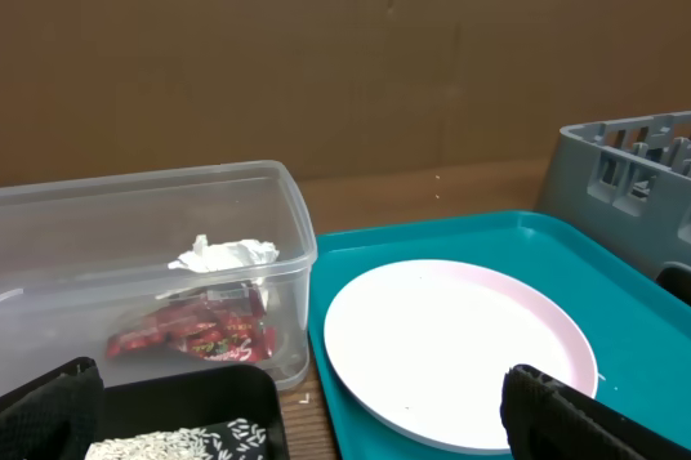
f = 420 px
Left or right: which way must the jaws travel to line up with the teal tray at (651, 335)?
The answer is right.
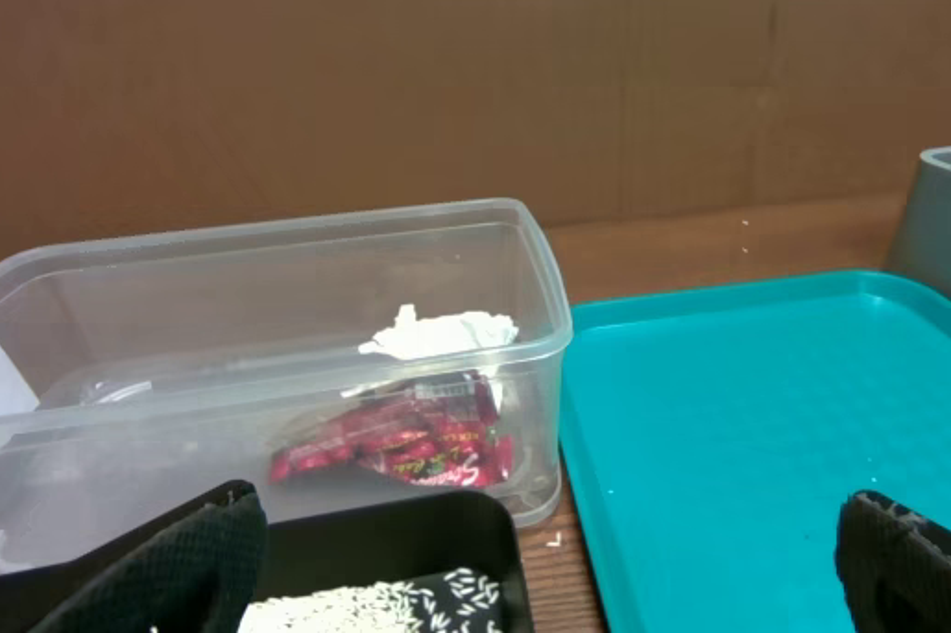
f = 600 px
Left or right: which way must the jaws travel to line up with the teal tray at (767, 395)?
The answer is right.
